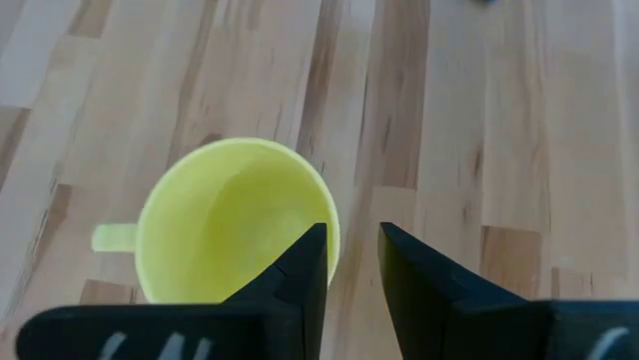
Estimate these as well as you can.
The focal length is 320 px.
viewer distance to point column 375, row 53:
25.3 cm
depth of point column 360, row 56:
25.3 cm
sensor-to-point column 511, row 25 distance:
25.1 cm
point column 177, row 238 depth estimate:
15.3 cm
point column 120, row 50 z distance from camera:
27.1 cm
